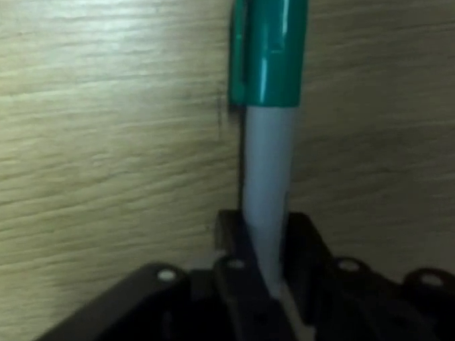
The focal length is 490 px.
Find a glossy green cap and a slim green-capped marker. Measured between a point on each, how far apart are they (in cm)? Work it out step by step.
Glossy green cap: at (275, 37), depth: about 14.4 cm
Slim green-capped marker: at (270, 132), depth: about 15.1 cm
Offset in the image plane: about 2.7 cm
Depth offset = 15.1 - 14.4 = 0.7 cm
Total distance = sqrt(offset in the image plane^2 + depth offset^2) = sqrt(2.7^2 + 0.7^2) = 2.8 cm
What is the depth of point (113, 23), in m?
0.170
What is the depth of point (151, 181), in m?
0.184
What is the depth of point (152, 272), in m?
0.124
